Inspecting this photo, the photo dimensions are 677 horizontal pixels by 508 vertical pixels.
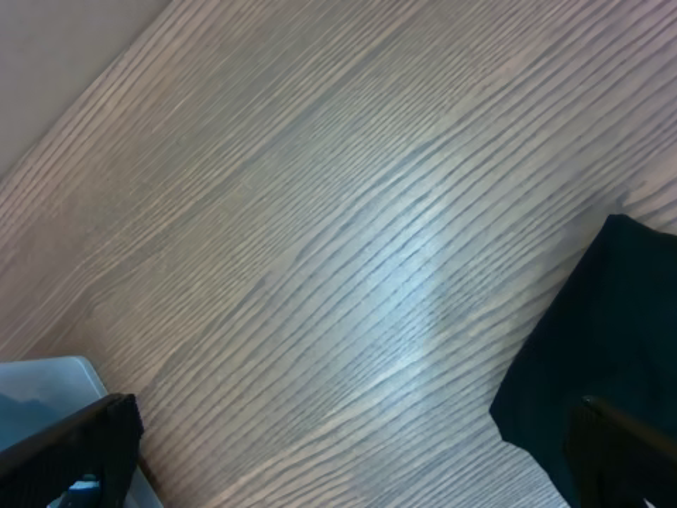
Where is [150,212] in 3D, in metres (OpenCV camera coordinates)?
(-0.170, -0.038, 0.418)

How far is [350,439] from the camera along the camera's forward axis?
0.360 metres

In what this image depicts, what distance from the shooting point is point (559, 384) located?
303 millimetres

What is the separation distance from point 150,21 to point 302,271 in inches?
10.85

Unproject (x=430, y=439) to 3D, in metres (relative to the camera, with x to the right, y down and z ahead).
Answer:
(0.070, 0.140, 0.342)

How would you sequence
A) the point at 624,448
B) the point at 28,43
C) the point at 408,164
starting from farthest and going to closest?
1. the point at 28,43
2. the point at 408,164
3. the point at 624,448

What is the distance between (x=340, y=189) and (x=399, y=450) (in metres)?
0.208

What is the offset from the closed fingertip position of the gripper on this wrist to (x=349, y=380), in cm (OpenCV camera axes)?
(0.6, 6.5, 26.7)

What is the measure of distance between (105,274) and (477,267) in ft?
1.095

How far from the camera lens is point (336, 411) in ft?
1.194

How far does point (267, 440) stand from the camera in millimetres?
380

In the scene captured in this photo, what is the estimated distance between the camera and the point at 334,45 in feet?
1.222

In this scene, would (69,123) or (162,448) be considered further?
(69,123)

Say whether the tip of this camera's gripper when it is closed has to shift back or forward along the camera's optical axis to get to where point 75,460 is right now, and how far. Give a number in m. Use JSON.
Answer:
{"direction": "back", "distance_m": 0.020}

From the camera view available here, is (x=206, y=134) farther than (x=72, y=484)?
Yes

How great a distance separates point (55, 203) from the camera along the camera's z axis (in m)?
0.449

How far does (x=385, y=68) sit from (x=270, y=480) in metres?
0.347

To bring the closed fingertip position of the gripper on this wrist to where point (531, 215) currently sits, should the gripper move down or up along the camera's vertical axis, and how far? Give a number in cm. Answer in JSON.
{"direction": "up", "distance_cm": 6.3}

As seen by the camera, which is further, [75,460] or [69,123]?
[69,123]

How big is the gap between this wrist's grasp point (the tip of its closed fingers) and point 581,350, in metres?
0.259

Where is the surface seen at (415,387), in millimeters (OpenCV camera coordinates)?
(59, 101, 347)

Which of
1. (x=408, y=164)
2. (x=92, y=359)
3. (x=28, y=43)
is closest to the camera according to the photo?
(x=408, y=164)

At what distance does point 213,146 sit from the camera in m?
0.402

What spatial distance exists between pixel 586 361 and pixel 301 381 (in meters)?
0.211

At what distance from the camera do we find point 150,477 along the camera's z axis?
0.410 m

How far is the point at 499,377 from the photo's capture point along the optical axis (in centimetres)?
32.9

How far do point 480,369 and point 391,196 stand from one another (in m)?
0.145
